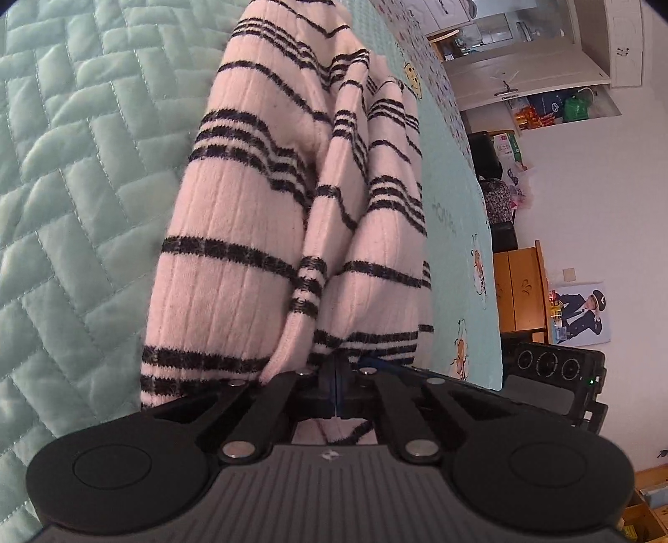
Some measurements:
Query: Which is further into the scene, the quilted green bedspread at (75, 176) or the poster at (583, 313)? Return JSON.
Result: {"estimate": "poster"}
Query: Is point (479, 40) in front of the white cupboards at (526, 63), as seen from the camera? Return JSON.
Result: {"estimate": false}
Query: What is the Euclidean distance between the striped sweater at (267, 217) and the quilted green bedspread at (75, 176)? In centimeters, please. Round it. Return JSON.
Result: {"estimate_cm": 7}
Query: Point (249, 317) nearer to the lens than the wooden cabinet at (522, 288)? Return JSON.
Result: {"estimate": true}
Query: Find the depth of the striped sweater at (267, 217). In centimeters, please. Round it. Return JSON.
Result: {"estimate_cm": 11}
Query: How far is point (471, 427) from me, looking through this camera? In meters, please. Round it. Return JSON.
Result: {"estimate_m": 0.06}
